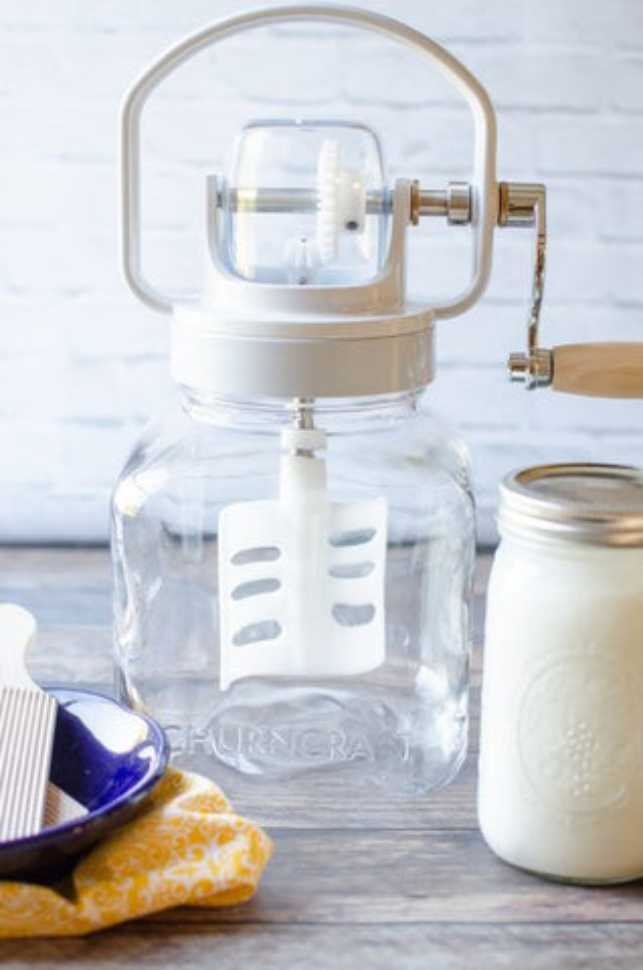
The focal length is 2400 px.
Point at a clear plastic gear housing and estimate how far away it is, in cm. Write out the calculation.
Pixel: (306, 205)
Opposite edges: (239, 275), (373, 132)
Size in the image = sqrt((373 - 239)^2 + (275 - 132)^2) = 196 px
Real size ≈ 9.2 cm
Depth = focal length * real size / size in the image = 2400 * 9.2 / 196 = 112.7 cm
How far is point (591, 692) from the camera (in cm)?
102.5
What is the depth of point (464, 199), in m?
1.119
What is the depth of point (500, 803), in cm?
105.1
